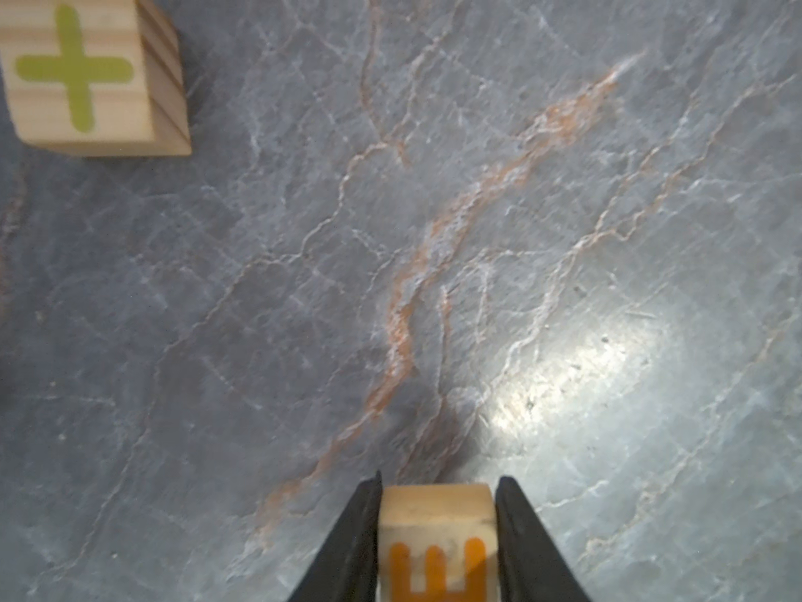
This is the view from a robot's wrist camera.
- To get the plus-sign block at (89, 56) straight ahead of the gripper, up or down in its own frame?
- up
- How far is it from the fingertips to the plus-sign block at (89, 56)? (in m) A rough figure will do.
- 0.13m
